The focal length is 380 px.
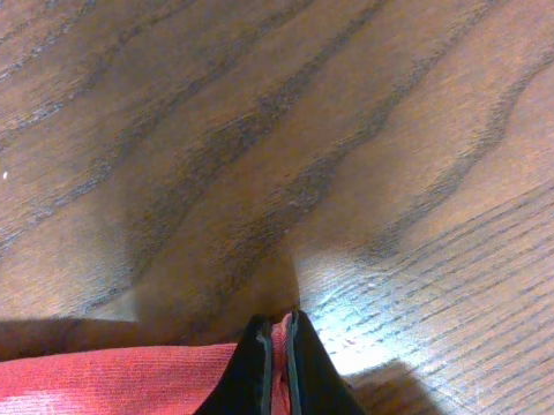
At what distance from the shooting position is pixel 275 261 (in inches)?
3.65

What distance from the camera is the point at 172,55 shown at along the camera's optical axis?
0.082 meters

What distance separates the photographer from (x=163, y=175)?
87 mm

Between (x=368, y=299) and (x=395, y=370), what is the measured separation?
0.075 feet

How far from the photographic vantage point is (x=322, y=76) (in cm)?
8.4

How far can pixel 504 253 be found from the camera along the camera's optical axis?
95 mm

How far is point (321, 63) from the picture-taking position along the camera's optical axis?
8.3cm

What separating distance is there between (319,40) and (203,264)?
5.9cm

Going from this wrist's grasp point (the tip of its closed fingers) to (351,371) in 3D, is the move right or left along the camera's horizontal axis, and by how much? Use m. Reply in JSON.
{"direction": "right", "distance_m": 0.020}

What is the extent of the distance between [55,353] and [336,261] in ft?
0.248

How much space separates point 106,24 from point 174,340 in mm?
76

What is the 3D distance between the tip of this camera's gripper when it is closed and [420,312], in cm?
3.8

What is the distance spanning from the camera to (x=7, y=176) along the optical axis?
0.086m

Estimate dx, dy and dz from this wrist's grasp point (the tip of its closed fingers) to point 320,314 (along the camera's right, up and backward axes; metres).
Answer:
(0.011, 0.007, -0.001)

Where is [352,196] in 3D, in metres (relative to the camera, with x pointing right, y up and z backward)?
(0.018, 0.003, -0.090)

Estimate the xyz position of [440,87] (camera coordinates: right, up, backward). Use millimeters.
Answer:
(38, 28, -86)

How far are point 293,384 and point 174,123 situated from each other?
6.0 cm

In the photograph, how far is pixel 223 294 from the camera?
94 mm

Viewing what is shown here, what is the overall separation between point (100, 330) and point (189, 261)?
0.030m

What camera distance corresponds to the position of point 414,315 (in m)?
0.098

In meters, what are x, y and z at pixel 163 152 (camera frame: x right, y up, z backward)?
(-0.026, 0.013, -0.086)
